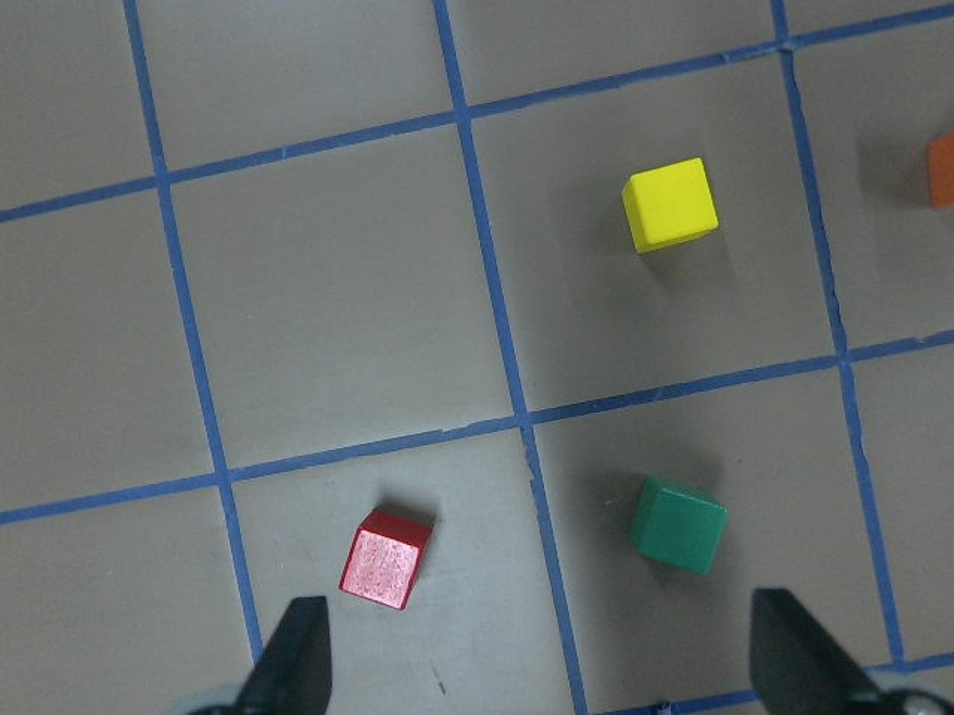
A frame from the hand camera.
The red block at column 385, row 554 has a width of 0.050m.
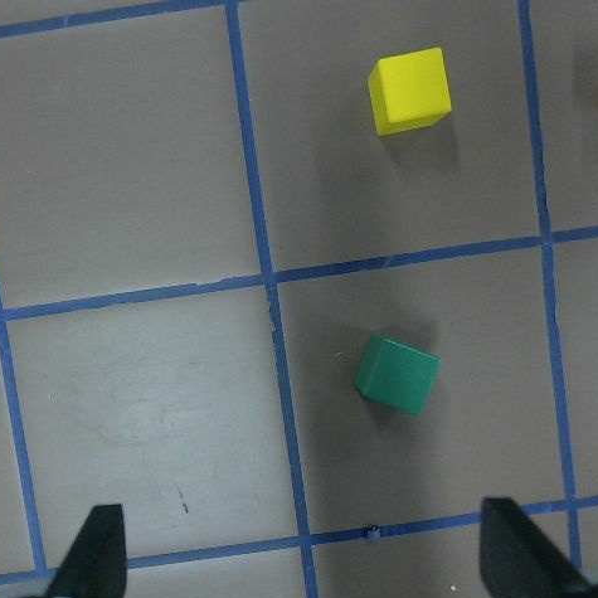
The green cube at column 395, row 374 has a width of 0.058m.
